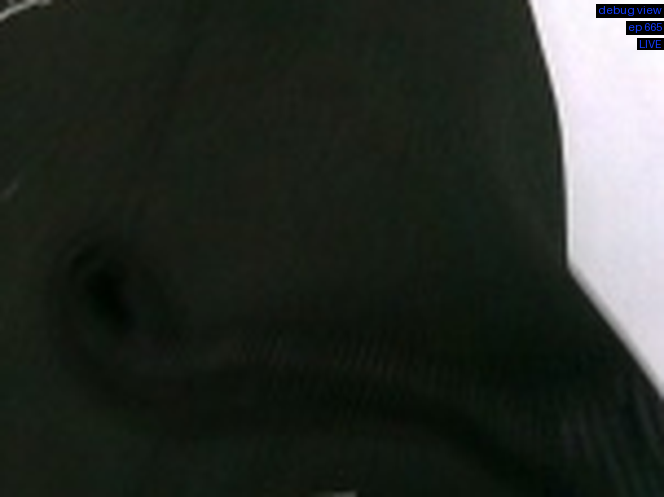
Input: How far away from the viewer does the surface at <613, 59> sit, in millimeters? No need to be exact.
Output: 156
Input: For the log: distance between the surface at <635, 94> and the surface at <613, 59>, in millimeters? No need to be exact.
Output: 7
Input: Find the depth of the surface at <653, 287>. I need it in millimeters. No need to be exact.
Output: 144
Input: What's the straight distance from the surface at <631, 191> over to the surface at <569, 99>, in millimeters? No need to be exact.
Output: 17
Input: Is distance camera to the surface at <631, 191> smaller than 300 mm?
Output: yes
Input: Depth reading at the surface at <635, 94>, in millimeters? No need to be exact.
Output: 154
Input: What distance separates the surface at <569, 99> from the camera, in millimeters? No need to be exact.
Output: 152
